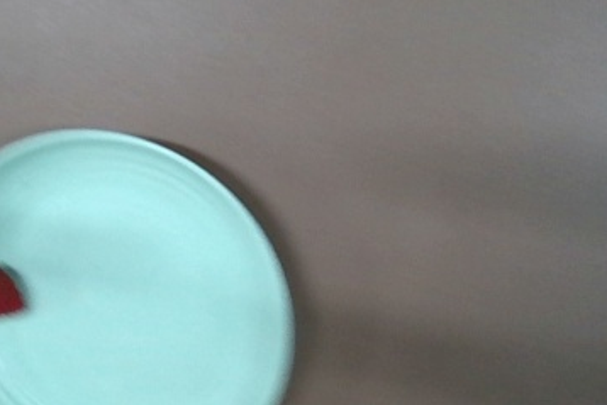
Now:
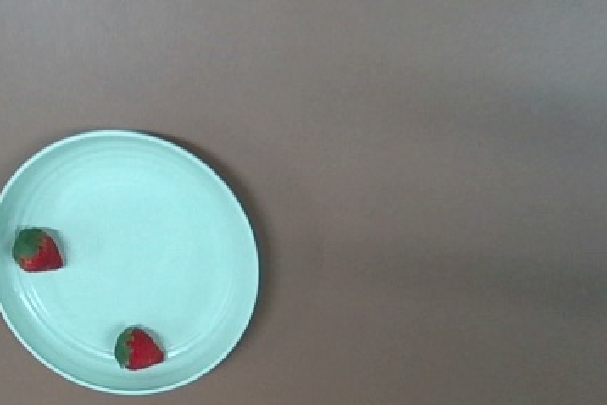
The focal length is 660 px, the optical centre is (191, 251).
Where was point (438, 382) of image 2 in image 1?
out of view
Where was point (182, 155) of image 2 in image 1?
[192, 171]
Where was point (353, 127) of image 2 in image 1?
[439, 151]
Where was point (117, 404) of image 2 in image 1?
out of view
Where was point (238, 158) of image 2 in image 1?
[272, 183]
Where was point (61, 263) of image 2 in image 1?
[22, 310]
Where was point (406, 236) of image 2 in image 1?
[501, 310]
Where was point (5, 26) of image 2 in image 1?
out of view
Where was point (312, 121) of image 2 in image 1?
[381, 138]
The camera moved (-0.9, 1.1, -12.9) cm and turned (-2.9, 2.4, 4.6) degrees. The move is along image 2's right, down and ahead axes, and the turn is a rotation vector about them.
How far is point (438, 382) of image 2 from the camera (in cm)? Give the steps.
In image 1: out of view, so can't triangulate
Depth: about 48.9 cm
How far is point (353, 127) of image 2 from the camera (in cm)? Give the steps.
In image 1: (439, 151)
Lens distortion: small
With the camera's turn undone = (439, 151) rotated by (2.9, -2.4, -4.6) degrees = (400, 100)
Disparity in x = 400 - 353 = 47 px
Pixels from centre = 400 - 191 = 209 px
Depth = (focal length * move right - pixels from centre * move ahead) / disparity = (660 * (-0.9) - 209 * (-12.9)) / 47 = (-594 - (-2696.1)) / 47 = 2102.1 / 47 = 44.7 cm
